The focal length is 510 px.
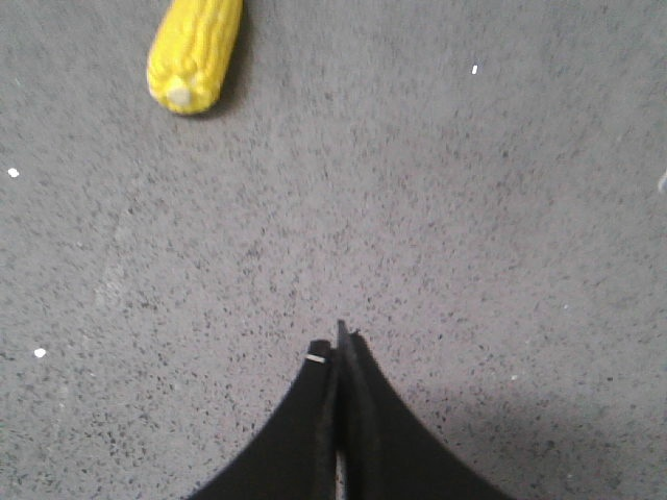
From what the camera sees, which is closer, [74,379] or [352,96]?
[74,379]

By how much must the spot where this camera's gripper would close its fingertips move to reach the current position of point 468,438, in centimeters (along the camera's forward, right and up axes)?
(12.2, 6.1, -6.0)

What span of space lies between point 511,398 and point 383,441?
7.72 inches

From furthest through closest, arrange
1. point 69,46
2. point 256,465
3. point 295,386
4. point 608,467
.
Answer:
1. point 69,46
2. point 608,467
3. point 295,386
4. point 256,465

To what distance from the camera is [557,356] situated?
0.842 feet

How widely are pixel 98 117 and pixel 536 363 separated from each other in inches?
12.51

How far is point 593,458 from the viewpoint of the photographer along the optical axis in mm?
232

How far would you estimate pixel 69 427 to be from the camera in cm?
24.9

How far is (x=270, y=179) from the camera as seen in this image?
12.78 inches

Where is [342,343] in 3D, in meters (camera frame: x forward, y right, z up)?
(0.108, 0.003, -0.022)

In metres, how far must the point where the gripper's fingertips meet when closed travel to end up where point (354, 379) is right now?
0.025

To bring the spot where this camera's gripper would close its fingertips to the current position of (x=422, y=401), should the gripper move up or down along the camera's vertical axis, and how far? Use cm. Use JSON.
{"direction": "down", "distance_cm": 4.7}

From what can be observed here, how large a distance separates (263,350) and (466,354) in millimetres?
103

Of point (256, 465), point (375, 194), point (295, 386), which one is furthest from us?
point (375, 194)

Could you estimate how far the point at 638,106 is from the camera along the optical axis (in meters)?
0.343

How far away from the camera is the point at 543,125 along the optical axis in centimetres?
33.8

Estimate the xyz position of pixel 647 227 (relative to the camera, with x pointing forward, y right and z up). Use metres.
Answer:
(0.294, 0.180, 0.006)

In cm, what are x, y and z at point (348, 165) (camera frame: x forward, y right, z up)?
(32.8, 1.2, 4.7)

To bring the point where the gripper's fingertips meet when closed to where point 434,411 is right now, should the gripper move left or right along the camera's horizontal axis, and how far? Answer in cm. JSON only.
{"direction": "right", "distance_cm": 4.6}

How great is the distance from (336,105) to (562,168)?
152mm

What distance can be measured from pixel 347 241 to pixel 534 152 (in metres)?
0.134

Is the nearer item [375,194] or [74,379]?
[74,379]

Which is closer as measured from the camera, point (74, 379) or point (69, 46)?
point (74, 379)

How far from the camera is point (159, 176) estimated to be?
329 mm

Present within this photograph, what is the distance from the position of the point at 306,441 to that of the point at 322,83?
326mm

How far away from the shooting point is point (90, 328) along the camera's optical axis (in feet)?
0.906

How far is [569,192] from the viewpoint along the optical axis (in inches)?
12.18
